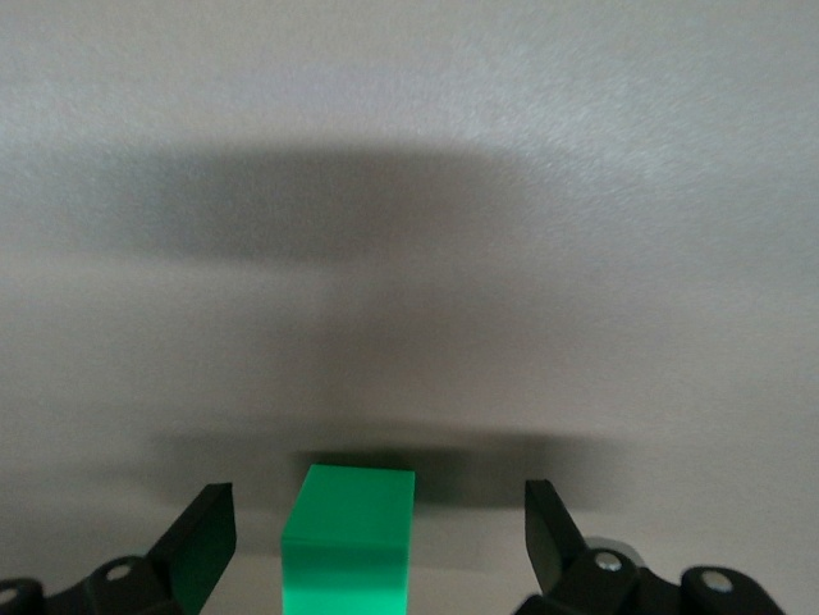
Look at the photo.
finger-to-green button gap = Not visible.
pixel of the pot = Not in this picture.
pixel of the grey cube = No grey cube in this image.
